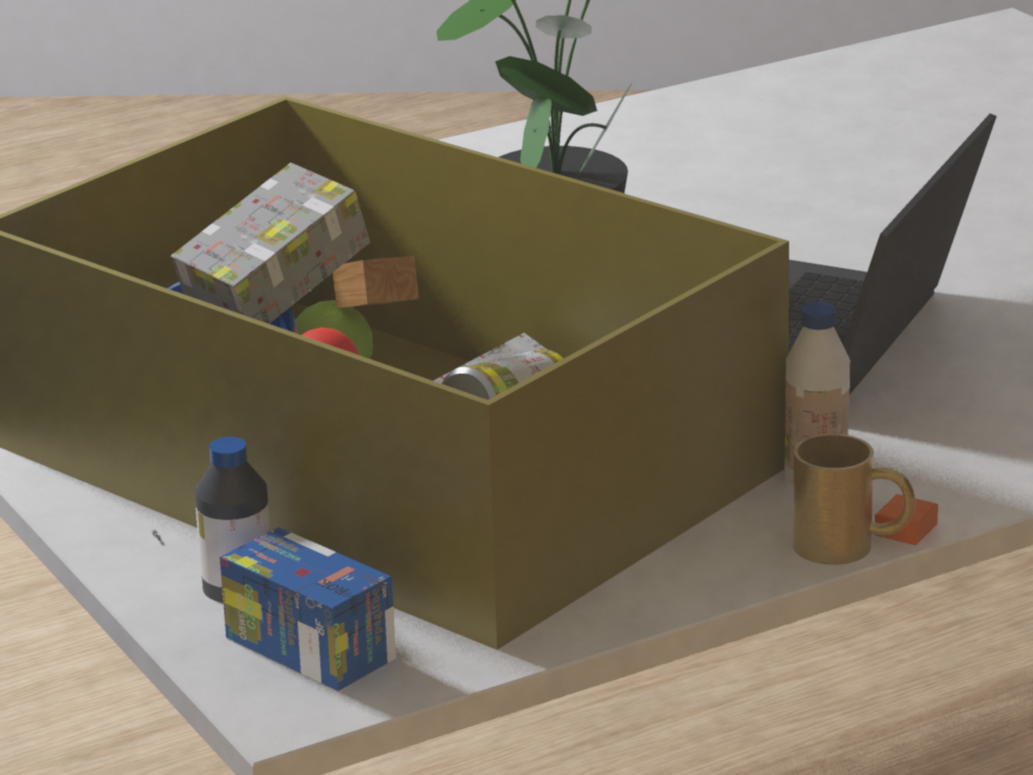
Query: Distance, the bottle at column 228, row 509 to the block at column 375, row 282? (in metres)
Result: about 0.39m
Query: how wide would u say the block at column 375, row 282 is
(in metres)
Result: about 0.04m
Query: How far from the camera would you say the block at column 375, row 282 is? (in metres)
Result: about 2.90m
